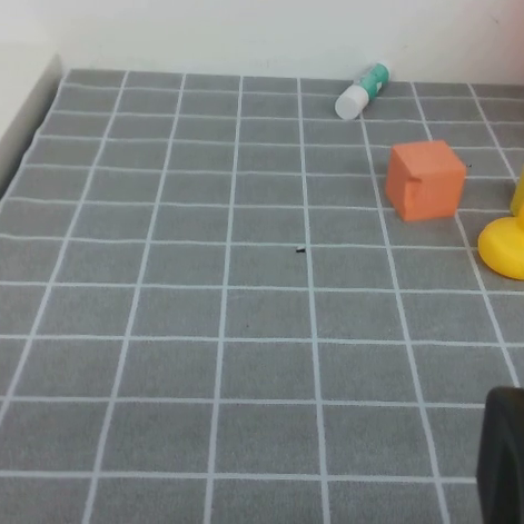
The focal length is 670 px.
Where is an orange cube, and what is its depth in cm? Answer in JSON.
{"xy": [426, 172], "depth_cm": 41.0}
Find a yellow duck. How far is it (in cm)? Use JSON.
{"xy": [523, 246], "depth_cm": 38.4}
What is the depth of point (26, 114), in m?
0.503
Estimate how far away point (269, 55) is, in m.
0.573
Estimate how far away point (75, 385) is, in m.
0.324
